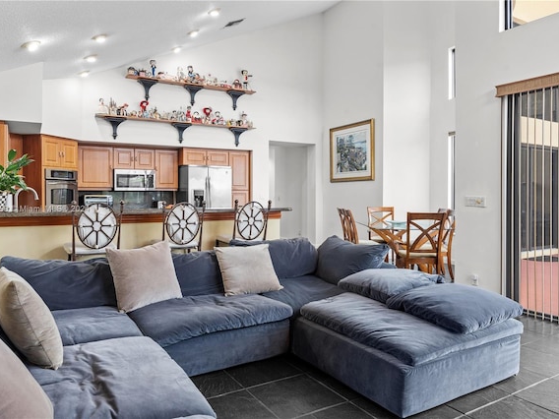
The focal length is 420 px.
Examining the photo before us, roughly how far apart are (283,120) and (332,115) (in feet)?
3.09

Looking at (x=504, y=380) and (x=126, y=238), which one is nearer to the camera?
(x=504, y=380)

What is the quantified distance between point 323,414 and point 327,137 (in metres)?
6.59

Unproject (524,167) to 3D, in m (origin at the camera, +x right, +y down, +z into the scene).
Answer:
(2.30, -0.39, 3.99)

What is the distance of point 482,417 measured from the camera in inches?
86.5

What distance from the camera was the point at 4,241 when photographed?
3760mm

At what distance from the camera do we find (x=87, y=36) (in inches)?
175

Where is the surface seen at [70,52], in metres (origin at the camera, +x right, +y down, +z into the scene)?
(-2.43, -1.83, 4.91)

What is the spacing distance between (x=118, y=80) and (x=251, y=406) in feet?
19.4

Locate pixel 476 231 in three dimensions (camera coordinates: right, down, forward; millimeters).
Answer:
(2050, 230, 4399)

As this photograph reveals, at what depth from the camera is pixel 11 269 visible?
2.73 metres

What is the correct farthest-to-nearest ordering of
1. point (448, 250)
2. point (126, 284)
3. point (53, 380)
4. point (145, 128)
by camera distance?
point (145, 128) → point (448, 250) → point (126, 284) → point (53, 380)

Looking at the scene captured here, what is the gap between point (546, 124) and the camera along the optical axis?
3.81 m

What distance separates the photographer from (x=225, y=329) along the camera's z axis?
8.96ft

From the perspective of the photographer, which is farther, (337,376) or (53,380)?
(337,376)

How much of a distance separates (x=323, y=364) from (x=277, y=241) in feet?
4.59

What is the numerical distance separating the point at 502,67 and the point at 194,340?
3.79m

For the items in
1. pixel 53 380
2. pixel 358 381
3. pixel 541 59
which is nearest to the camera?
pixel 53 380

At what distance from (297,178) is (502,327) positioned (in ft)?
22.1

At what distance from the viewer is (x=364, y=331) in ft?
7.98

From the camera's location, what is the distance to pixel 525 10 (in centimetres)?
401

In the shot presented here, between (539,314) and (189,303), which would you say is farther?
(539,314)

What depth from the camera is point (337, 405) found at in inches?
91.8
